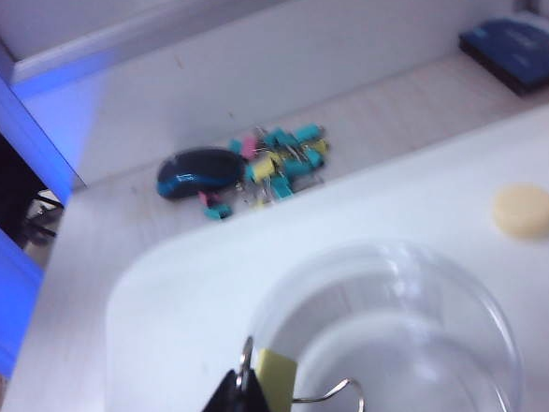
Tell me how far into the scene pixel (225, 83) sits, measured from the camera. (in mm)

500 mm

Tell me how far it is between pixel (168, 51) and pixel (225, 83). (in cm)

7.1 cm

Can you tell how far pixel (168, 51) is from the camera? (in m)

0.469 m

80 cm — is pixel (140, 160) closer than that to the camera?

yes

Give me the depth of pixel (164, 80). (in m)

0.488 m

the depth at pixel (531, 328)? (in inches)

8.0 in

